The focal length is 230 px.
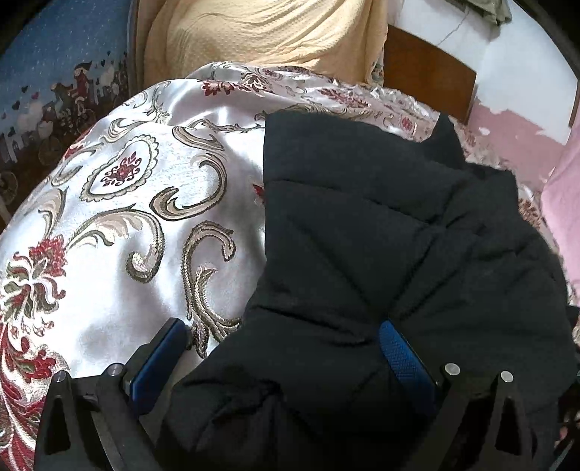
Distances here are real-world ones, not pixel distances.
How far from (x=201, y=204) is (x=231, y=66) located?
408 millimetres

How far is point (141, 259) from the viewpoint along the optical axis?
0.101 m

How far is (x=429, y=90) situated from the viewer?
1.087 m

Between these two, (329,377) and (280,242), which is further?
(280,242)

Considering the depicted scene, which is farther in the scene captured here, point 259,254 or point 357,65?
point 357,65

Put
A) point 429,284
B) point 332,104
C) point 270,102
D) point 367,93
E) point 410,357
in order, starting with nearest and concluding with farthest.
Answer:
point 410,357 < point 429,284 < point 270,102 < point 332,104 < point 367,93

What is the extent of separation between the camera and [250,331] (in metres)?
0.097

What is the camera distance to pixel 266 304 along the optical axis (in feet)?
0.344

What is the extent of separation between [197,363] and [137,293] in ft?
0.146

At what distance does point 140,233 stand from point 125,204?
0.032 m

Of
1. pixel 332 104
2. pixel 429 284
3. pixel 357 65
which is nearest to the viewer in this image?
pixel 429 284

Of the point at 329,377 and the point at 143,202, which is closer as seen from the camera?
the point at 329,377

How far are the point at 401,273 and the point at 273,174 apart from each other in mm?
95

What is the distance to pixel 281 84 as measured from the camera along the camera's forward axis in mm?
419

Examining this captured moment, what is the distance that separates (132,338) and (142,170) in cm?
12.8

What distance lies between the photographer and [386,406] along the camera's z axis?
0.067 meters

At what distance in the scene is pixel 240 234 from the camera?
142 mm

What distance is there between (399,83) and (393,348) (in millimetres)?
1580

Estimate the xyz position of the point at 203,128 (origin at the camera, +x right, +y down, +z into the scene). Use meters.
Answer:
(-0.087, -0.112, 0.208)

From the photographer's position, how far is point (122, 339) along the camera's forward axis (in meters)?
0.072

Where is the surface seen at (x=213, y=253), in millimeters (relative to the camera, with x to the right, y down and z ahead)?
(-43, 10, 124)

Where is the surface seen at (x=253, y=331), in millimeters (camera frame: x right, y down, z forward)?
(-17, 43, 96)

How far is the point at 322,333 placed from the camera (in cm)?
9.5
